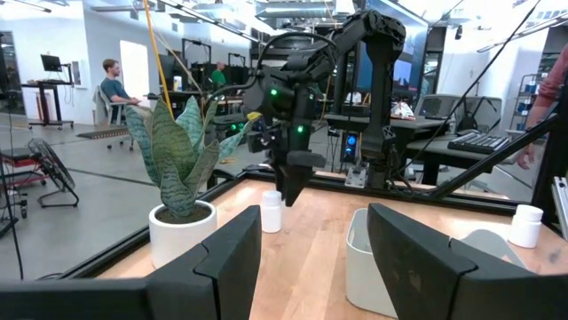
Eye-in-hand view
Would rotating the camera to the left push the plant pot @ (174, 238) further from the centre of view?

no

Looking at this photo's reflection in a mirror, which side of the picture is the plant pot @ (174, 238) on, left or right?

right

